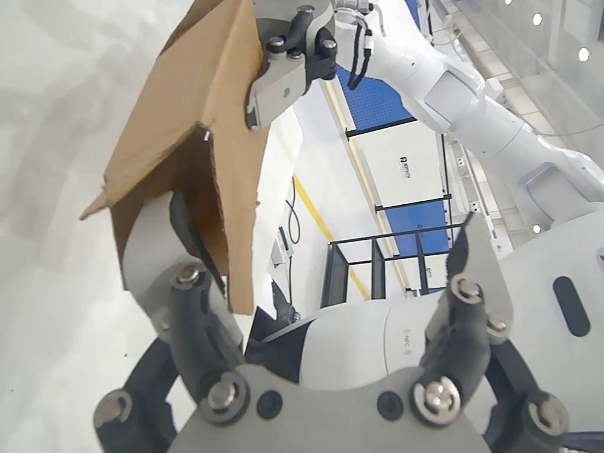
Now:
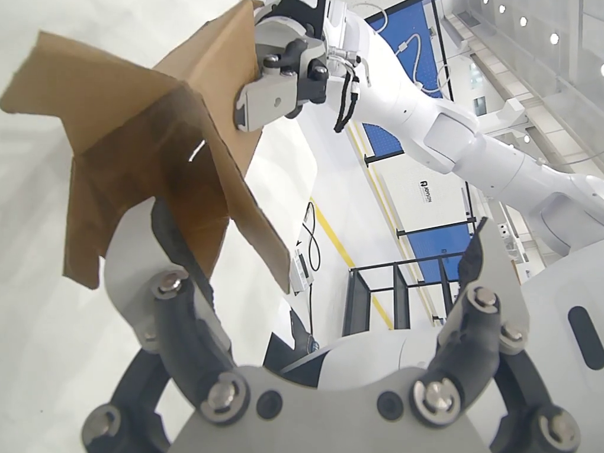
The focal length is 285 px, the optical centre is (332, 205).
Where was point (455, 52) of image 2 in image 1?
[440, 27]
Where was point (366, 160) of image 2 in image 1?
[347, 134]
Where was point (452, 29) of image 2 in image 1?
[438, 2]
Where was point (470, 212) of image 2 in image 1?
[446, 189]
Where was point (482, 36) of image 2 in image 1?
[467, 12]
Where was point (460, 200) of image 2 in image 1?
[438, 177]
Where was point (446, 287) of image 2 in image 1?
[421, 261]
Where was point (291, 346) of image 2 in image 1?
[273, 316]
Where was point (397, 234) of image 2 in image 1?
[375, 209]
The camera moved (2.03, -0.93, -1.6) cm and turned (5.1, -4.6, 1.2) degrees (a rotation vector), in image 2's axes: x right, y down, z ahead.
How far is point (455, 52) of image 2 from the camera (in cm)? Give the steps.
Match in image 1: (440, 27)
Lens distortion: too large to triangulate
Depth ~ 552.1 cm
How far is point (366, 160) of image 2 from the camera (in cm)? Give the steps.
Match in image 1: (347, 134)
Lens distortion: small
With the camera's turn undone = (347, 134) rotated by (-5.1, 4.6, -1.2) degrees = (368, 159)
Parallax in x = 368 - 366 = 2 px, too small to triangulate
Depth ~ 352.9 cm
